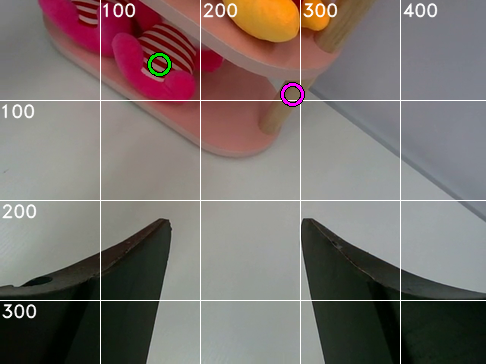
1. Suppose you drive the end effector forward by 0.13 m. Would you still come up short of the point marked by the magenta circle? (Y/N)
Y.
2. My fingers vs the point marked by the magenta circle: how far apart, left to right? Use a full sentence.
The off-center distance of the point marked by the magenta circle from the gripper centerline is 0.07 m to the right.
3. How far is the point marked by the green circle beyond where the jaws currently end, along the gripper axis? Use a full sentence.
Along the tool axis, the point marked by the green circle sits beyond the tool tip by 0.28 m.
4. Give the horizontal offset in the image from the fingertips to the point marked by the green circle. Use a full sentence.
Compared with the fingertips, the point marked by the green circle sits off to the side by 0.10 m to the left.
